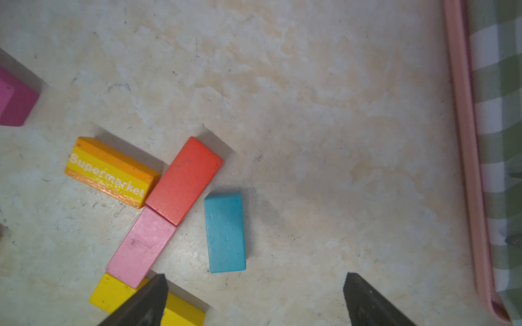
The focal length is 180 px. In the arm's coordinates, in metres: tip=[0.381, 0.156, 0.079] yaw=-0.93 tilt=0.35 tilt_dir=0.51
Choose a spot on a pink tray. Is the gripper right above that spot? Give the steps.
Pink tray: pixel (465, 141)
Spot straight below the gripper: (255, 223)
Offset right in the picture ~ 0.176 m
Offset up in the picture ~ 0.067 m
Picture right, in the arm's axes = (cos(yaw), sin(yaw)) = (cos(-0.93), sin(-0.93)) = (0.598, -0.802)
Picture up, in the arm's axes = (-sin(yaw), cos(yaw)) = (0.802, 0.598)
Move = offset right * picture right + offset up * picture up = 0.176 * (0.598, -0.802) + 0.067 * (0.802, 0.598) = (0.159, -0.101) m
Target = tip + move = (0.381, 0.156) + (0.159, -0.101) = (0.540, 0.055) m
Length of the move = sqrt(0.159**2 + (-0.101)**2) = 0.188 m
Lined up (within 0.02 m)? 0.188 >= 0.02, so no
